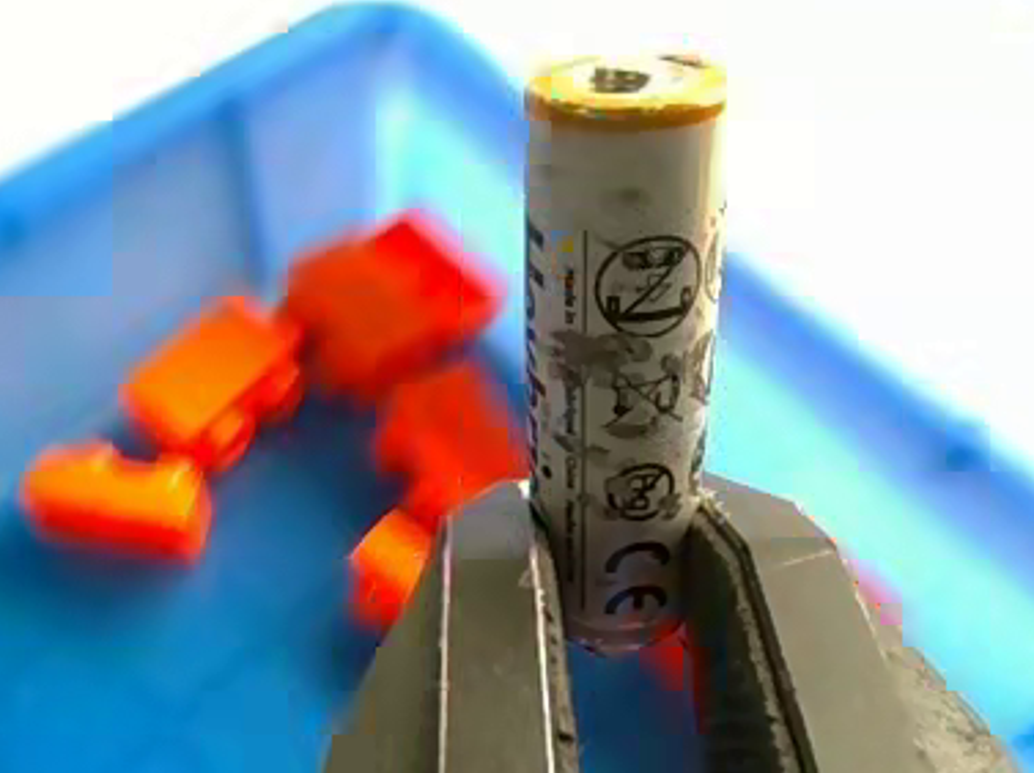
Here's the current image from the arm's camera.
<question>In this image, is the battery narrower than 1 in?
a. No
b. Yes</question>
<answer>b. Yes</answer>
